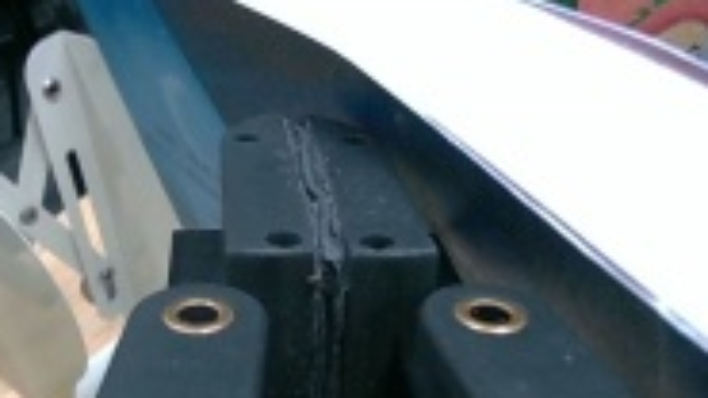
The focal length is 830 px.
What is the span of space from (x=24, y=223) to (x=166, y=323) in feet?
1.07

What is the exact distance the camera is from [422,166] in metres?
0.10

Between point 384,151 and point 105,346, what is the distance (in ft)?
1.16

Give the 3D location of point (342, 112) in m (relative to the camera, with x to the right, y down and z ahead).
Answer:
(-0.002, -0.011, 0.112)

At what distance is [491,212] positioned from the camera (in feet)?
0.32

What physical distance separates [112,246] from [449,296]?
355 millimetres

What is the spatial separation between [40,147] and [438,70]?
0.960 feet

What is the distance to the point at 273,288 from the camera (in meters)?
0.09

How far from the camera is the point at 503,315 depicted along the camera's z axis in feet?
0.26

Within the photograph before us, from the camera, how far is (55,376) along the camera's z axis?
1.079 feet

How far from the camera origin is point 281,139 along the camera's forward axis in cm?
10.5

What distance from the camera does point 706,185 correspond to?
9.3 centimetres

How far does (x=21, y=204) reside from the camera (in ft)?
1.18

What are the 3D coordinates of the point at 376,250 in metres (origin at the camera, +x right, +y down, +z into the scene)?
(0.002, 0.005, 0.085)

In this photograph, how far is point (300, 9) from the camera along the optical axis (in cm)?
12.5

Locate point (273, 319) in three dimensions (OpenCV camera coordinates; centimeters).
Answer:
(-0.9, 1.2, 8.6)
